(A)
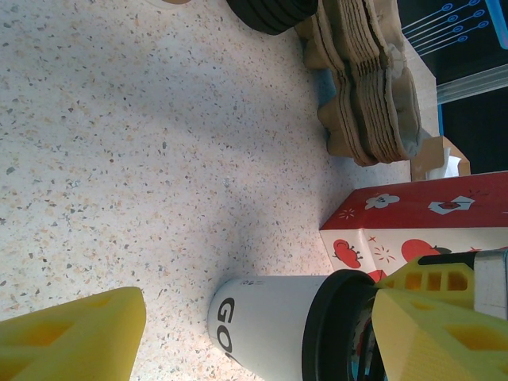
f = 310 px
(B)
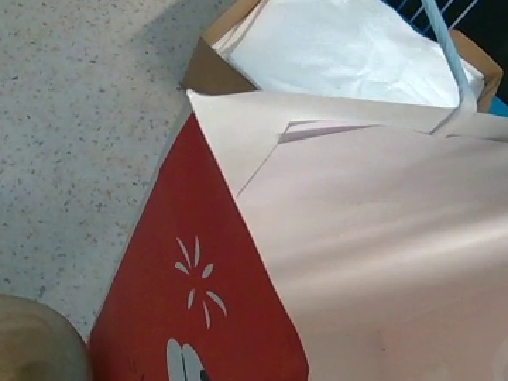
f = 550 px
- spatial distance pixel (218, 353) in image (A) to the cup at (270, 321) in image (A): 82 millimeters
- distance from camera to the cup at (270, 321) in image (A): 190 millimeters
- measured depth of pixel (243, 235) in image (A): 276 millimeters
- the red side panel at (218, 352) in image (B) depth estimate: 115 millimeters
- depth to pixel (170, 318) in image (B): 145 millimeters
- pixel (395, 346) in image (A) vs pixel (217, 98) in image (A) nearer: Pixel (395, 346) in image (A)
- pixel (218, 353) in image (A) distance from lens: 243 millimeters
